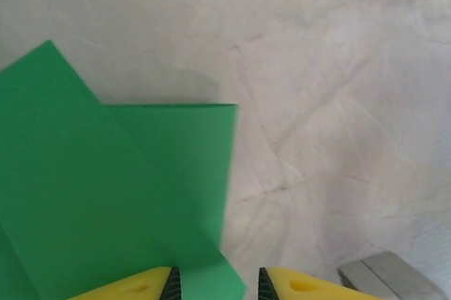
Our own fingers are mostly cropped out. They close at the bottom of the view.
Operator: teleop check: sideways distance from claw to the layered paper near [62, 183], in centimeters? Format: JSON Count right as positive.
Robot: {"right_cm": -3.5}
